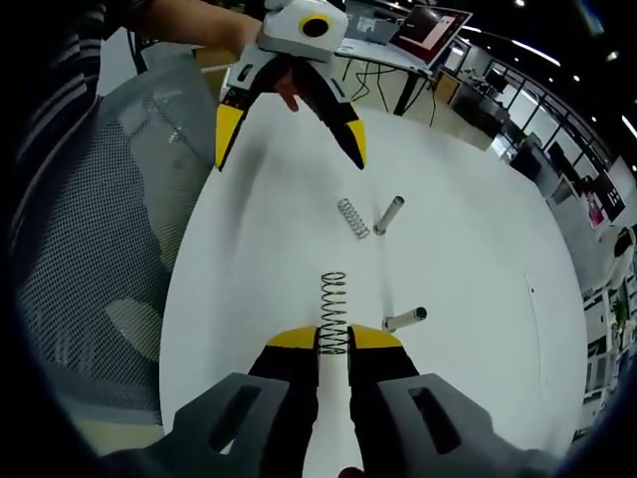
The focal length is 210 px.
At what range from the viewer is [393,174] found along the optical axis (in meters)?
0.325

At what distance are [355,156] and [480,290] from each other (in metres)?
0.249

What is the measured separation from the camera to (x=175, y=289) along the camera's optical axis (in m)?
0.169

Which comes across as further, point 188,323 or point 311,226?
point 311,226

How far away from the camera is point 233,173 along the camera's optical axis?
26.2 centimetres

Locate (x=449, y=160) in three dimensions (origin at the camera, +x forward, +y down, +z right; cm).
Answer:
(41.1, -17.9, 28.8)

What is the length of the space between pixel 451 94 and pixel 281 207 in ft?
16.356

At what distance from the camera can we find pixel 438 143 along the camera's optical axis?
448 millimetres

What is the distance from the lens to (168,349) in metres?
0.135

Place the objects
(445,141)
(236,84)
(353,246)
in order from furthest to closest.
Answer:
(445,141) → (353,246) → (236,84)

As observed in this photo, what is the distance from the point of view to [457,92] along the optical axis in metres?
2.981

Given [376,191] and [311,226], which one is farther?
[376,191]

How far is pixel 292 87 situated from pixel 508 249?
0.452 metres

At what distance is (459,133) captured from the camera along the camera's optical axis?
2640mm

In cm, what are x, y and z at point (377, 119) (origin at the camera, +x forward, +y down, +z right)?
(44.1, -28.5, 12.3)

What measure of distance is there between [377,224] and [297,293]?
12.5 cm

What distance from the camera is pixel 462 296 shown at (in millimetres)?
226

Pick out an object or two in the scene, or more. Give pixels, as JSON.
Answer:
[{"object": "spring", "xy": [333, 304]}]
